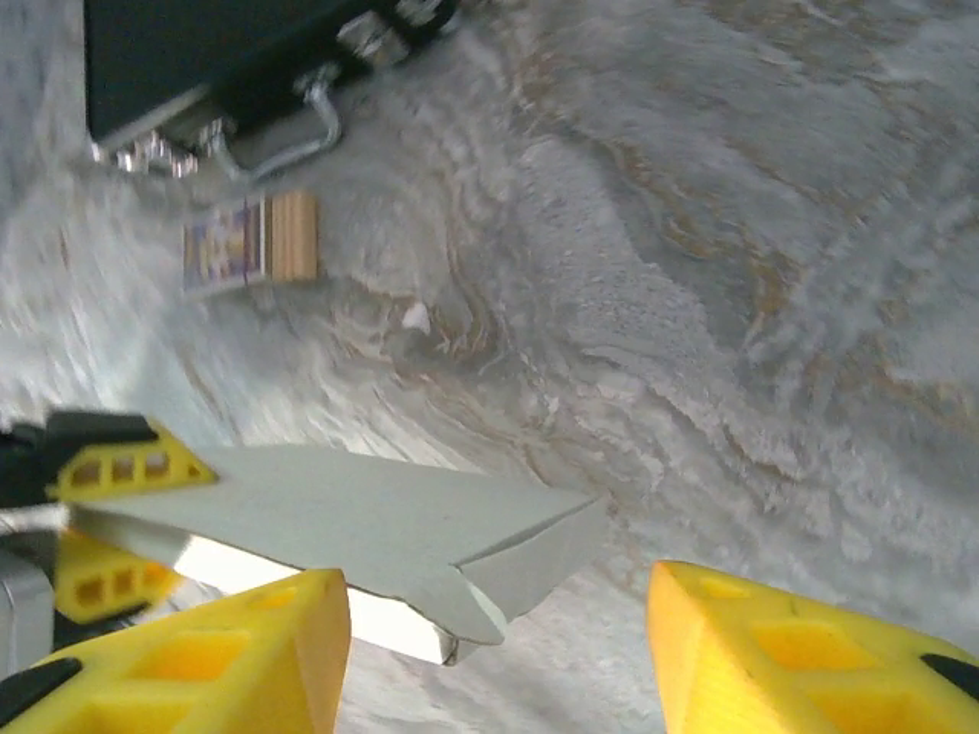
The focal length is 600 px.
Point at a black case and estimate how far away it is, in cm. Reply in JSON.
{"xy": [185, 75], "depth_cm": 39.7}
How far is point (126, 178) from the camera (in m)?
0.525
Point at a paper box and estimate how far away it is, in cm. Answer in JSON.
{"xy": [447, 554], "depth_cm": 17.3}
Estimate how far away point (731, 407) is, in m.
0.285
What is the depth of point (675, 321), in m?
0.301
